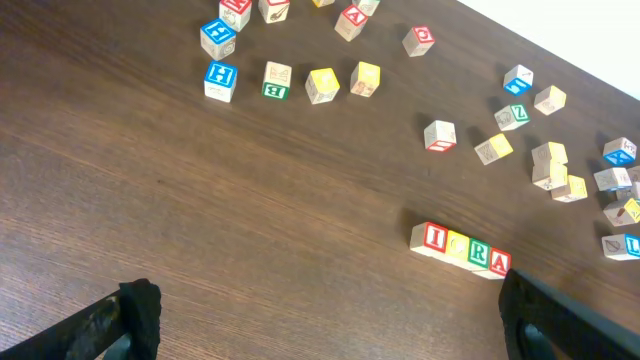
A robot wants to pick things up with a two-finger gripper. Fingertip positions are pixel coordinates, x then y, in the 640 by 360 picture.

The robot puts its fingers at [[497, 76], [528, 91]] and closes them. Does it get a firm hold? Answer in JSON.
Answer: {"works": true}

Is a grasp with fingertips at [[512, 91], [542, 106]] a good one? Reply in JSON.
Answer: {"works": false, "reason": "finger_hits_object"}

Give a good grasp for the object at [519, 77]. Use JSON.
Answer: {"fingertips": [[497, 73], [529, 93]]}

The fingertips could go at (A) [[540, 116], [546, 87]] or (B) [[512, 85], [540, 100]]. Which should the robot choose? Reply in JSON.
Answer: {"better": "A", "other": "finger_hits_object"}

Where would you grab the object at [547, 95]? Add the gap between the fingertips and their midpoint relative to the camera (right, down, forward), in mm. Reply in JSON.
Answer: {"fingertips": [[541, 88], [555, 117]], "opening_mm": 57, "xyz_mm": [393, -134, 554]}

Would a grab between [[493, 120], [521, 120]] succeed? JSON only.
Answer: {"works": true}

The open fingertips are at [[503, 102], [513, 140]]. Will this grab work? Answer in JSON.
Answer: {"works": true}

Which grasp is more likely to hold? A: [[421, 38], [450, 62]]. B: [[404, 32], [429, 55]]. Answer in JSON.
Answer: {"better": "B", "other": "finger_hits_object"}

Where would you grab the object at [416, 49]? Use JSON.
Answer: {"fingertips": [[400, 32], [430, 57]]}

